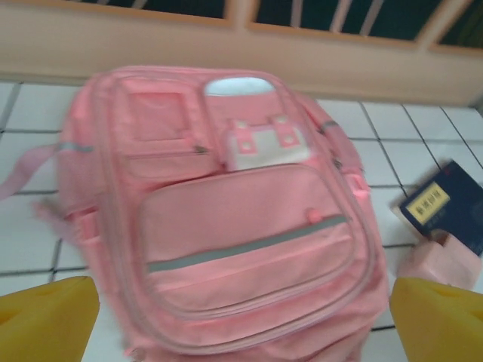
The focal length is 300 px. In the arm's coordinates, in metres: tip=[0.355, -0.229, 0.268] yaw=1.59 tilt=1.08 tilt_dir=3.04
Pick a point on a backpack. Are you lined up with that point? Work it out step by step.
Backpack: at (215, 210)
Spot straight below the gripper: (193, 350)
Offset right in the picture: about 0.011 m
Offset up in the picture: about 0.131 m
Picture right, in the arm's axes = (cos(yaw), sin(yaw)) = (cos(1.59), sin(1.59)) = (-0.019, 1.000)
Picture up, in the arm's axes = (-sin(yaw), cos(yaw)) = (-1.000, -0.019)
Move = offset right * picture right + offset up * picture up = 0.011 * (-0.019, 1.000) + 0.131 * (-1.000, -0.019) = (-0.131, 0.009) m
Goal = tip + move = (0.355, -0.229) + (-0.131, 0.009) = (0.224, -0.220) m
Distance to move = sqrt((-0.131)^2 + 0.009^2) = 0.131 m
Lined up (within 0.02 m)? 0.131 >= 0.02, so no
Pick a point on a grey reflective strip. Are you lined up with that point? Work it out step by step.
Grey reflective strip: at (200, 258)
Spot straight below the gripper: (193, 350)
Offset right in the picture: about -0.001 m
Offset up in the picture: about 0.079 m
Picture right, in the arm's axes = (cos(yaw), sin(yaw)) = (cos(1.59), sin(1.59)) = (-0.019, 1.000)
Picture up, in the arm's axes = (-sin(yaw), cos(yaw)) = (-1.000, -0.019)
Move = offset right * picture right + offset up * picture up = -0.001 * (-0.019, 1.000) + 0.079 * (-1.000, -0.019) = (-0.079, -0.003) m
Goal = tip + move = (0.355, -0.229) + (-0.079, -0.003) = (0.276, -0.232) m
Distance to move = sqrt((-0.079)^2 + (-0.003)^2) = 0.079 m
Lined up (within 0.02 m)? 0.079 >= 0.02, so no
